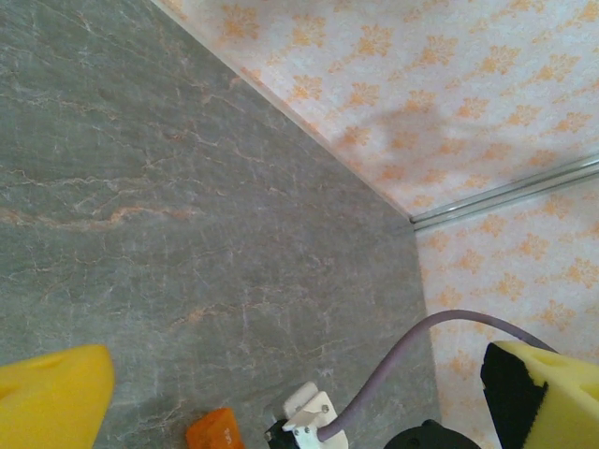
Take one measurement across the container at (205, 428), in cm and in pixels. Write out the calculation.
True size ≈ 4.2 cm
Edges: (186, 428), (239, 428)
Size in pixels = 239 − 186 = 53 px
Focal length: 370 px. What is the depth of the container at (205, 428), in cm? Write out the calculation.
Depth = focal length × true size / size in pixels = 370 × 4.2 / 53 = 29.3 cm
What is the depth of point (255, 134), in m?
0.504
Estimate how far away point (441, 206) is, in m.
0.881
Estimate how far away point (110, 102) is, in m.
0.344
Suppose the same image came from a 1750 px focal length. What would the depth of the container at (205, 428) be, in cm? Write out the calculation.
Depth = focal length × true size / size in pixels = 1750 × 4.2 / 53 = 138.7 cm
